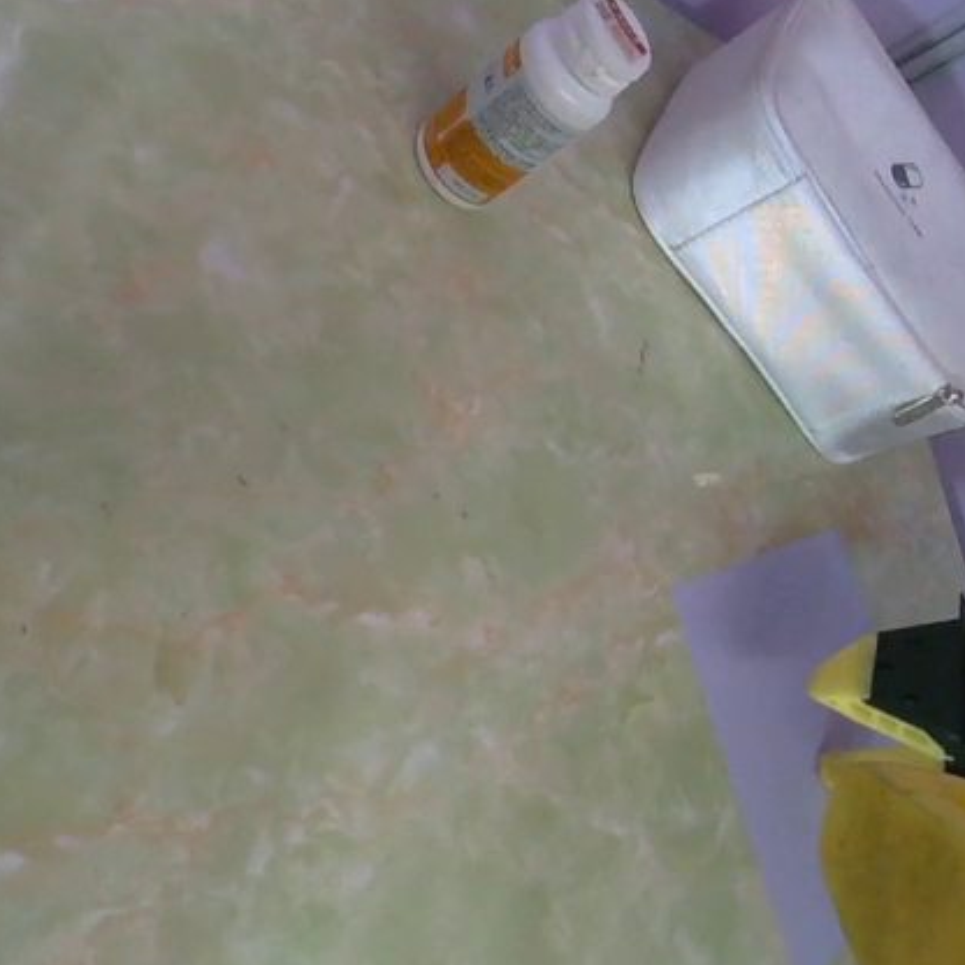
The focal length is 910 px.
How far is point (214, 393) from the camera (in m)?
0.332
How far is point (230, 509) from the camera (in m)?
0.321
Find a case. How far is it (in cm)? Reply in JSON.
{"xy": [803, 191], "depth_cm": 49.1}
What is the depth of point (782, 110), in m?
0.489
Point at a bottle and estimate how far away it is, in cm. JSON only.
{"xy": [555, 82], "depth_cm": 37.9}
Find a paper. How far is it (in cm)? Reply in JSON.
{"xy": [762, 620], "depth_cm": 50.0}
